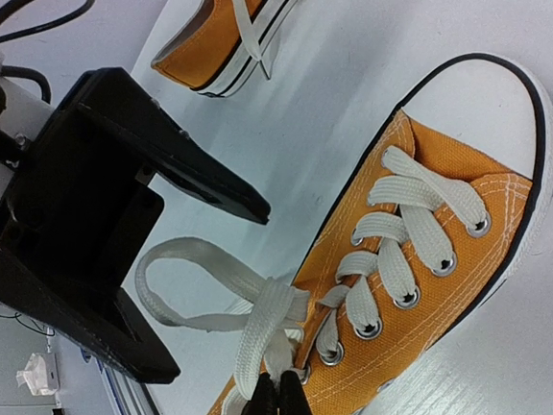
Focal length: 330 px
[INFO] the surface at <492, 366> distance from the surface at <240, 165> (mm): 215
[INFO] the surface at <31, 205> → the surface at <177, 54> length (mm): 184
[INFO] camera depth of the surface at <321, 165> (mm): 202
[INFO] front-most of the surface at <410, 46>, the surface at <177, 54>: surface at <410, 46>
[INFO] farther object (the surface at <334, 383> | the surface at <240, 165>): surface at <240, 165>
